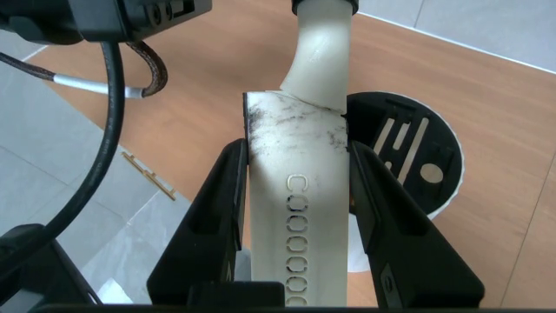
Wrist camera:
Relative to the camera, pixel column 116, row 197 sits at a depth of 1169 millimeters.
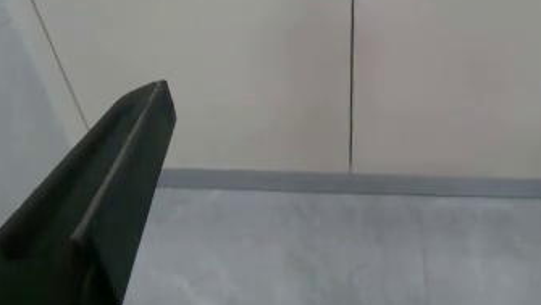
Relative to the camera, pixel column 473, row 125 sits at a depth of 756 millimeters.
